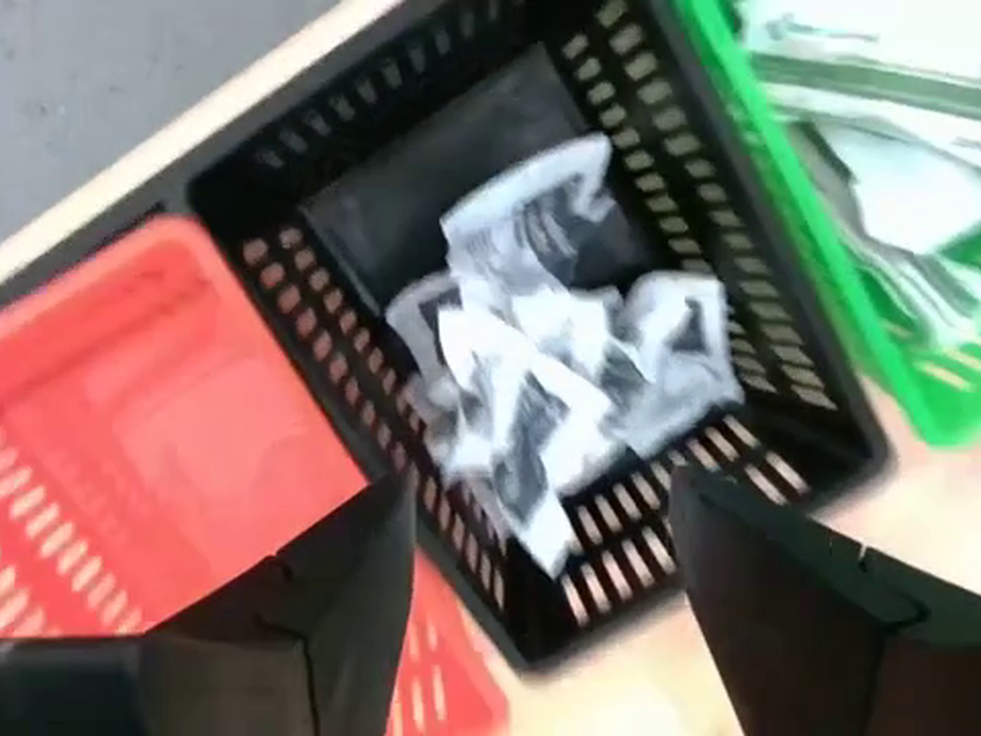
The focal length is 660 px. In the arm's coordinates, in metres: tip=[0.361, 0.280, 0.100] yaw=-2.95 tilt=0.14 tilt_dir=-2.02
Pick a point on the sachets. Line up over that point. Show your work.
Sachets: pixel (538, 379)
Where the gripper would land: (506, 416)
Gap right in the picture ≈ 0.008 m
Gap up in the picture ≈ 0.008 m
Picture right, in the arm's axes = (cos(yaw), sin(yaw)) = (cos(-2.95), sin(-2.95)) = (-0.982, -0.190)
Picture up, in the arm's axes = (-sin(yaw), cos(yaw)) = (0.190, -0.982)
Move = gap right × picture right + gap up × picture up = 0.008 × (-0.982, -0.190) + 0.008 × (0.190, -0.982) = (-0.006, -0.009) m
New position = tip + move = (0.361, 0.280) + (-0.006, -0.009) = (0.355, 0.271) m
Length of the move = √((-0.006)² + (-0.009)²) = 0.011 m
Lined up already (within 0.02 m)? 0.011 < 0.02, so yes
